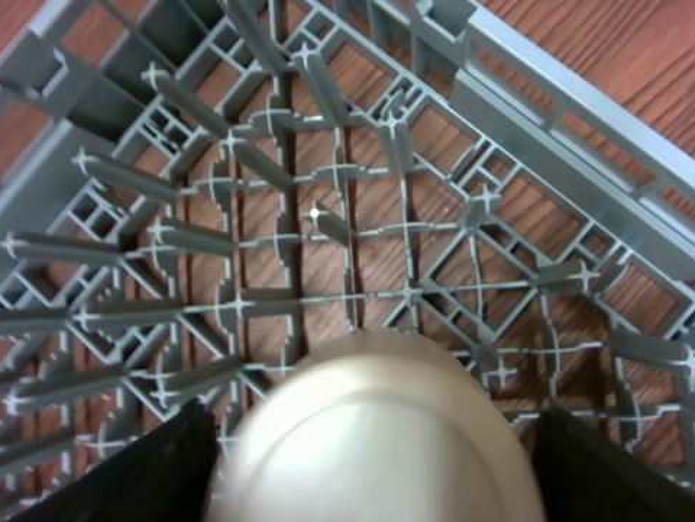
The distance from the small white cup @ (378, 437) to the grey dish rack @ (351, 234) is 8.3 inches.
In terms of distance to the camera, between the small white cup @ (378, 437) and the surface at (598, 405) the larger belongs to the surface at (598, 405).
The grey dish rack @ (351, 234) has a depth from the camera of 11.0 inches.
In the real scene, the surface at (665, 134) and the surface at (598, 405) are separated by 6.1 inches, point to point.
As far as I can tell, the surface at (449, 205) is 10.8 inches from the camera.
From the camera's viewpoint, the closer of the surface at (291, 186) and the surface at (200, 383) is the surface at (200, 383).
Comparing the surface at (139, 380) with the surface at (665, 134), the nearer to the camera is the surface at (665, 134).
